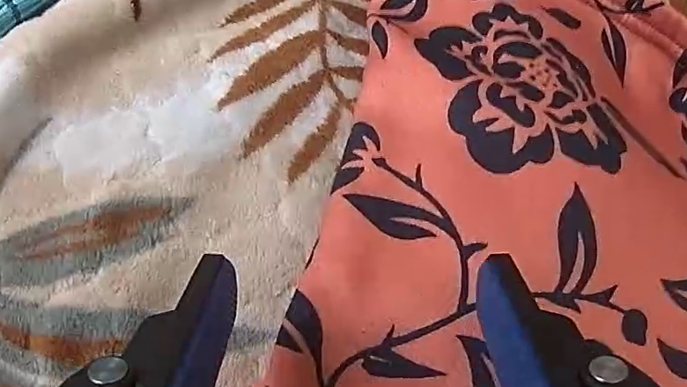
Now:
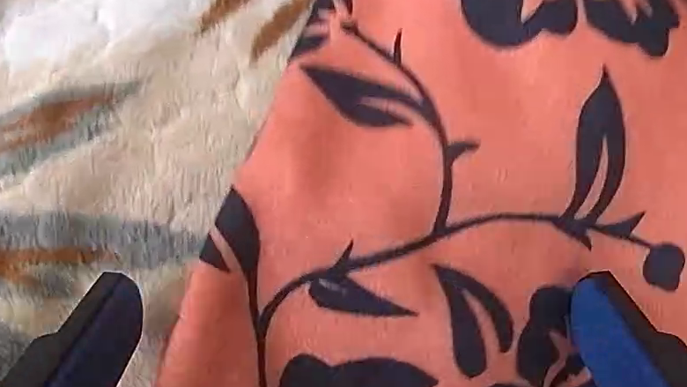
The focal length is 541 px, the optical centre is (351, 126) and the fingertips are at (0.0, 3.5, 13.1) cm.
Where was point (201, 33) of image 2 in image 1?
[244, 158]
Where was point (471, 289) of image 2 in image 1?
[485, 353]
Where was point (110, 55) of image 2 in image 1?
[164, 172]
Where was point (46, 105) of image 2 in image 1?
[107, 213]
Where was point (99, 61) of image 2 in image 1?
[154, 176]
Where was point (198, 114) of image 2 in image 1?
[248, 228]
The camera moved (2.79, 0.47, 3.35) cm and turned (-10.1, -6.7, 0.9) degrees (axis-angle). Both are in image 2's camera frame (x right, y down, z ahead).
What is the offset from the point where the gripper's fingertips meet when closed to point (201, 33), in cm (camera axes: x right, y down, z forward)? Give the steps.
Match in image 1: (244, 158)
Lens distortion: small
Without the rotation = (244, 158) rotated by (10.1, 6.7, -0.9) degrees = (308, 64)
Parallax in x = 308 - 201 = 107 px
Pixels from centre = 308 - 351 = -43 px
Depth = (focal length × move right - pixels from centre × move ahead) / parallax = (541 × 2.79 - (-43) × 3.35) / 107 = (1509.39 - (-144.05)) / 107 = 1653.44 / 107 = 15.5 cm
Right of the camera ≈ -4.5 cm
Down from the camera ≈ -2.7 cm
Offset = (right, down, depth) - fingertips = (-4.5, -2.7, 15.5) - (0.0, 3.5, 13.1) = (-4.5, -6.2, 2.4) cm
Between the fingers? no
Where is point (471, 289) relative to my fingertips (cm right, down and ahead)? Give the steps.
Match in image 1: (485, 353)
Lens distortion: too large to triangulate
Depth ≈ 10.0 cm
Right of the camera ≈ 2.3 cm
Down from the camera ≈ 3.2 cm
Offset = (right, down, depth) - fingertips = (2.3, 3.2, 10.0) - (0.0, 3.5, 13.1) = (2.3, -0.3, -3.1) cm
Between the fingers? maybe
